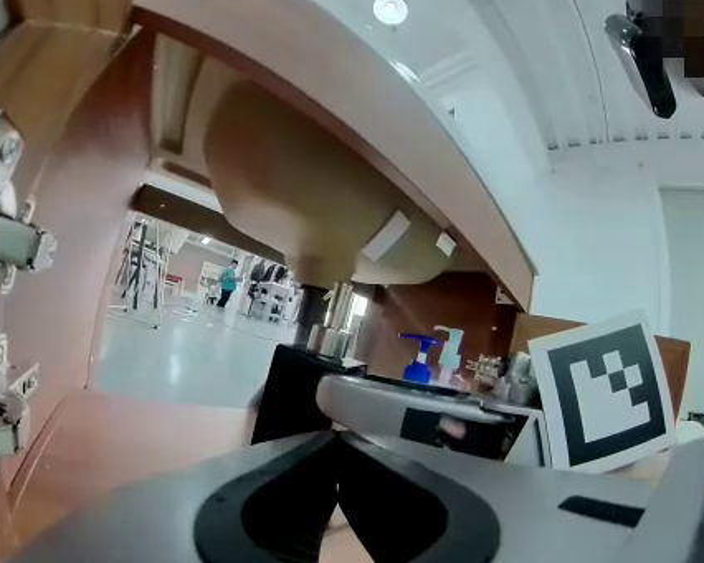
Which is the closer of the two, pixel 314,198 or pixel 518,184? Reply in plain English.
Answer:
Depth-wise, of pixel 314,198 and pixel 518,184, the nearer is pixel 314,198.
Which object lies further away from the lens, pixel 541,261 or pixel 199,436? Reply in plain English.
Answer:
Depth comparison of pixel 541,261 and pixel 199,436: the farther is pixel 541,261.
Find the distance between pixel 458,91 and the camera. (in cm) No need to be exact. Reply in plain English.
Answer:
The image puts pixel 458,91 at a depth of 353 centimetres.
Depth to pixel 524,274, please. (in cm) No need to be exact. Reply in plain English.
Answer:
Pixel 524,274 lies at roughly 34 centimetres from the camera.
